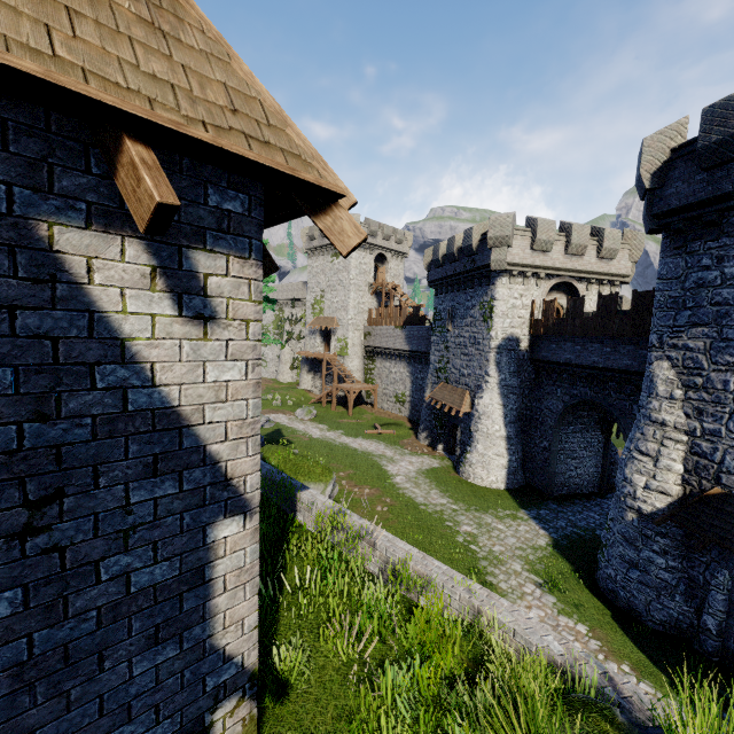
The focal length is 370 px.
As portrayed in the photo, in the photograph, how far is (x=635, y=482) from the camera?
1355 cm

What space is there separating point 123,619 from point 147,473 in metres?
1.19

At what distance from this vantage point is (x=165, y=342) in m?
2.96

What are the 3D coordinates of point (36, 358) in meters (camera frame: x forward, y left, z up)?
(2.42, 2.18, 0.06)

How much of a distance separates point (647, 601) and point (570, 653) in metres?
10.6

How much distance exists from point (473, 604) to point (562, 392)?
61.0ft

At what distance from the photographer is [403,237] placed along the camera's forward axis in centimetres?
4978

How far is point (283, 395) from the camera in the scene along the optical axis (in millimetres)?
47906

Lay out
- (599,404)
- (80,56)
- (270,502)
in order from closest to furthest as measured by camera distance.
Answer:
(80,56) → (270,502) → (599,404)

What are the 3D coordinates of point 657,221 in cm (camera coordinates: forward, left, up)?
(1321, -1047, 522)

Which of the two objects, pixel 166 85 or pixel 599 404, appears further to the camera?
pixel 599 404

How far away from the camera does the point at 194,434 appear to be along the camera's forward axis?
319 cm

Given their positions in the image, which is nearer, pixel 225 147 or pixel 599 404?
pixel 225 147

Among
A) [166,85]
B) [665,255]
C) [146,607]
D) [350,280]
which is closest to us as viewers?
[166,85]

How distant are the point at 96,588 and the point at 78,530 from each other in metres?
0.51

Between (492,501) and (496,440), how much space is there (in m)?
3.90

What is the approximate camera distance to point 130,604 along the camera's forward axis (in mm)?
2967

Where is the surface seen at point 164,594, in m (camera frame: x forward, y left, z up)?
(3.15, 1.74, -1.95)

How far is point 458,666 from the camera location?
515cm

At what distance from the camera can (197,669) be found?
3.42 meters

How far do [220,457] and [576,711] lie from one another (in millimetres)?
5096

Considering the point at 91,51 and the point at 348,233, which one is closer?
the point at 91,51

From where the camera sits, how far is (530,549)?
16969 mm
